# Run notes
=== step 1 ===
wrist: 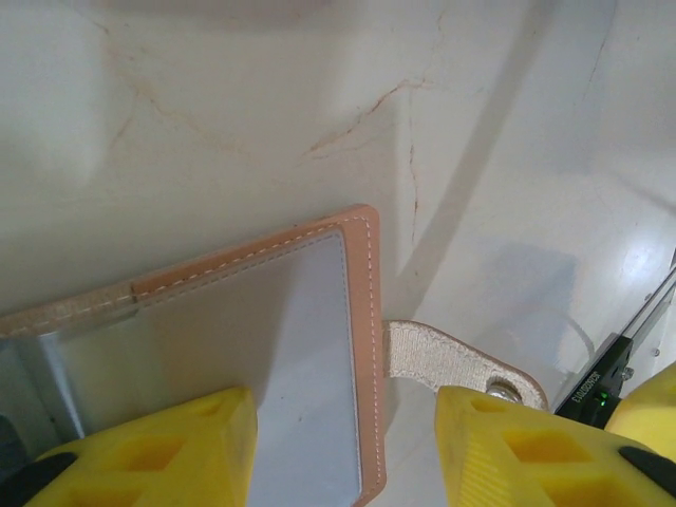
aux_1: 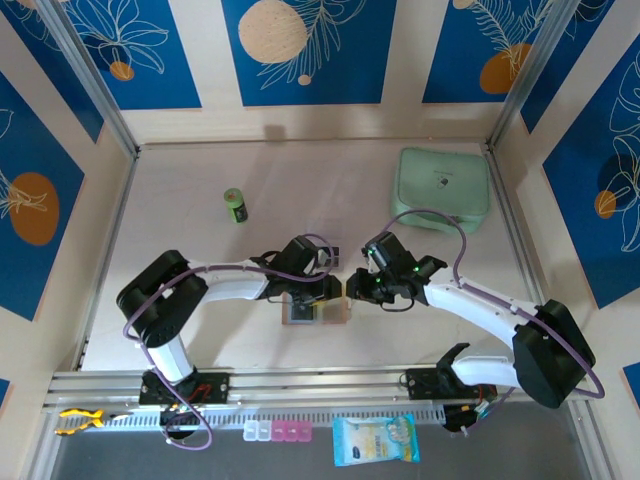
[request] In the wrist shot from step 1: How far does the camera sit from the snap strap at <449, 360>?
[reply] 11.9 centimetres.
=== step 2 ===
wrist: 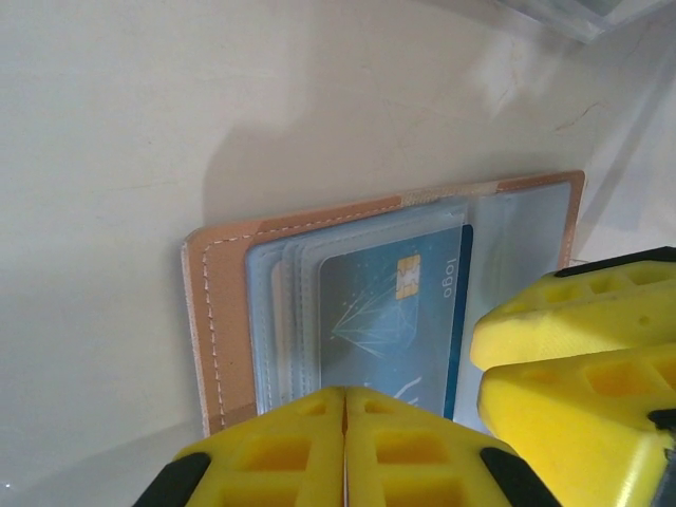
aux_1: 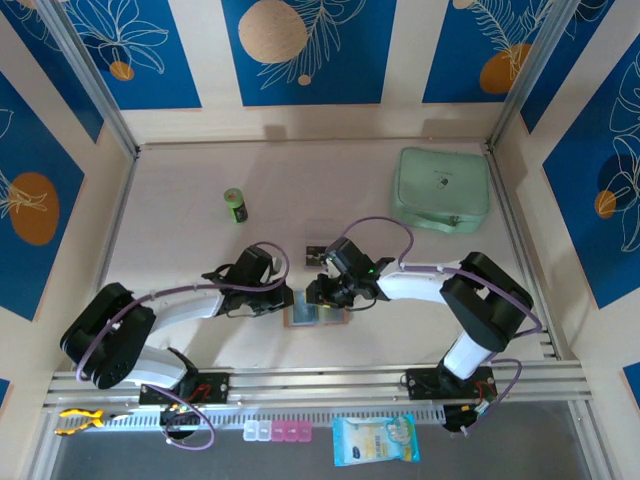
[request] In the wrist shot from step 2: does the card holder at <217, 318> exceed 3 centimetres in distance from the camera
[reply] Yep.
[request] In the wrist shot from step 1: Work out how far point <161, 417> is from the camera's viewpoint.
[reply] 7.6 centimetres.
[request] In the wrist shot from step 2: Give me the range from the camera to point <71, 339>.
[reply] 7.4 centimetres.
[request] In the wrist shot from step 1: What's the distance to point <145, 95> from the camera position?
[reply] 6.9 centimetres.
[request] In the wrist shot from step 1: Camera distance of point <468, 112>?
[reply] 13.0 centimetres.
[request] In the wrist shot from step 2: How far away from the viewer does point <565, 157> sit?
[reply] 16.9 centimetres.
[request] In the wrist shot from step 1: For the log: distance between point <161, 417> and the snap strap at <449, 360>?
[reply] 7.7 centimetres.
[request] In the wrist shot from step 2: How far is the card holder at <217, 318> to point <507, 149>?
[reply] 11.2 centimetres.
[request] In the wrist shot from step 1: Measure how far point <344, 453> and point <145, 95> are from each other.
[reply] 10.6 centimetres.
